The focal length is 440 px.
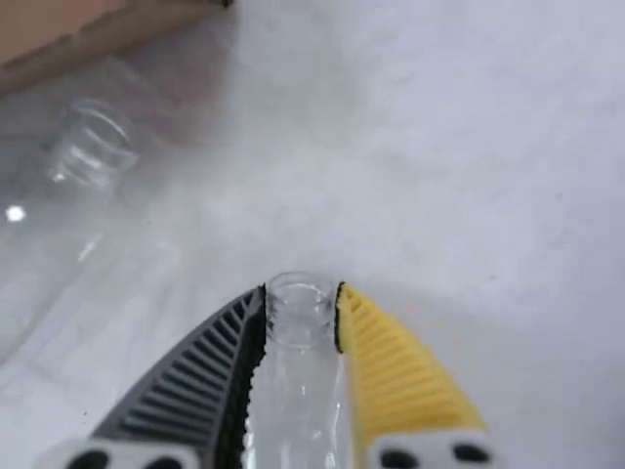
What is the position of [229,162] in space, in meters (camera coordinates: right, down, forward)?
(-0.025, -0.022, 0.129)

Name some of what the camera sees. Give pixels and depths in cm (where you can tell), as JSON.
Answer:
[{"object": "table", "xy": [469, 147], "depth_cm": 12.4}, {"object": "clear held bottle", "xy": [295, 410]}, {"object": "loose bottle", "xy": [88, 147], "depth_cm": 12.9}]

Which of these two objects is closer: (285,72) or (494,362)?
(285,72)

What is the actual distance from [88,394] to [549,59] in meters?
0.192

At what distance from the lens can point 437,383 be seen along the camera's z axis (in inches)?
3.70

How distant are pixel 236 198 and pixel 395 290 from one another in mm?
59

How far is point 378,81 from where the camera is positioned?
11.8 cm

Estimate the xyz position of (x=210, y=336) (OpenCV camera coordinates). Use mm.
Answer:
(-25, 24, 106)

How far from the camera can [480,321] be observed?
0.149 m

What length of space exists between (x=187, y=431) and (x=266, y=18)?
0.097m

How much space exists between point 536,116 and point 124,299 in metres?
0.140

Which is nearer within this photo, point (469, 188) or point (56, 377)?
point (469, 188)

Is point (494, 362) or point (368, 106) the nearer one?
point (368, 106)

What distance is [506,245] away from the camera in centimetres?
13.6

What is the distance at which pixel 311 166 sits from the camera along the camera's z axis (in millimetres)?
129

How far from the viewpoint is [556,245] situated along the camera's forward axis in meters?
0.135

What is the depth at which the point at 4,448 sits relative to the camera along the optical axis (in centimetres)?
19.1

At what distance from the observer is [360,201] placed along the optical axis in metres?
0.132
